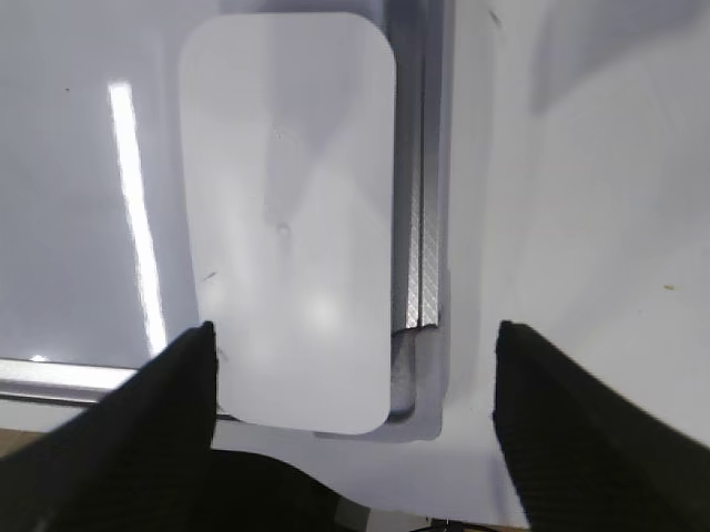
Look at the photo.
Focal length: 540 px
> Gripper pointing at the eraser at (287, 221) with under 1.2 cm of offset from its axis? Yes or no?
No
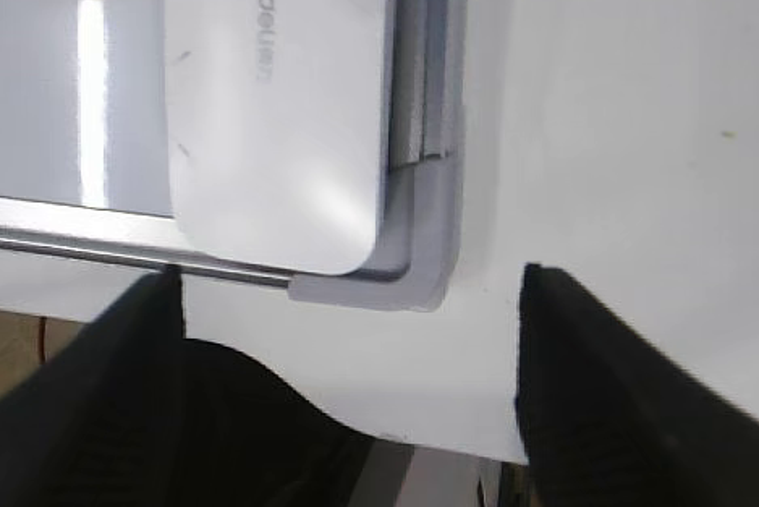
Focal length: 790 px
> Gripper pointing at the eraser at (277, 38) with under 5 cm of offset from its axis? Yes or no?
Yes
